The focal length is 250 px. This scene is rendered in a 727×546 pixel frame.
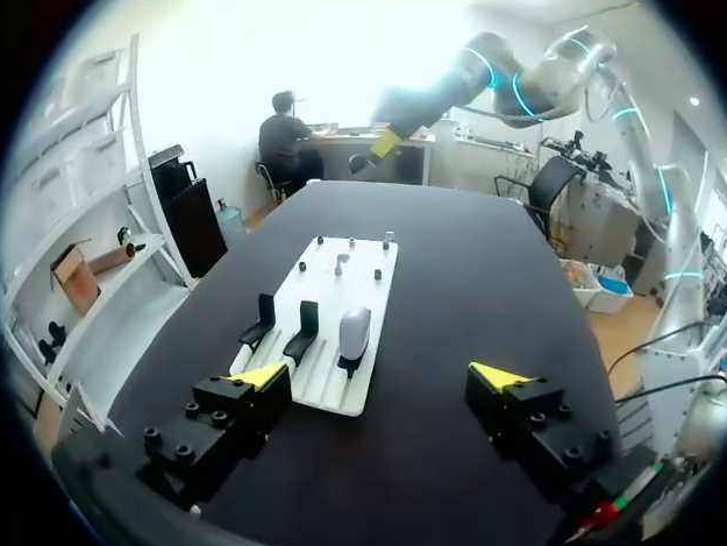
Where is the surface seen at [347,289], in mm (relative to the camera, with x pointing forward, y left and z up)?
(339, 23, -22)

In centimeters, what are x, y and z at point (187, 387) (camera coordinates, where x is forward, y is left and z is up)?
(21.7, 21.6, -13.6)

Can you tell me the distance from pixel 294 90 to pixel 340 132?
3.730 ft

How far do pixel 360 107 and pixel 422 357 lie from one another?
9.900 ft

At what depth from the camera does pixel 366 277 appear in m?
0.358

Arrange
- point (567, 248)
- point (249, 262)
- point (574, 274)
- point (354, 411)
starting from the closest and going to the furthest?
point (354, 411) → point (249, 262) → point (574, 274) → point (567, 248)

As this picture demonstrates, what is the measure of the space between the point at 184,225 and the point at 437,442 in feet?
5.595

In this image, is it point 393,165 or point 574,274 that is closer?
point 574,274

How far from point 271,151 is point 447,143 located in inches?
62.79

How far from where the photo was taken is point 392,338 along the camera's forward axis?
276 millimetres

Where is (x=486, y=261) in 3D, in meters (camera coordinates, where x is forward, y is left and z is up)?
(0.387, -0.213, 0.021)

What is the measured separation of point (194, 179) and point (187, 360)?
62.33 inches

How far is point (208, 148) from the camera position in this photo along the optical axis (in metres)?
1.607

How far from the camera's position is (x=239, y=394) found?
67mm

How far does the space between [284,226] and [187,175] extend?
1.351 meters

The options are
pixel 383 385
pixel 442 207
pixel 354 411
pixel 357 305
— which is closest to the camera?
pixel 354 411

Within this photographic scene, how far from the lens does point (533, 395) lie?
0.059m

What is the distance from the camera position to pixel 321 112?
7.687ft

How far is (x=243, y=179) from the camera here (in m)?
2.159

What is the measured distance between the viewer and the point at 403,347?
0.264 meters

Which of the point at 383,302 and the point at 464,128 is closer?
the point at 383,302

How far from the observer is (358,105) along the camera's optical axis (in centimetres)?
243.3

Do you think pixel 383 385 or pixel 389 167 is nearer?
pixel 383 385
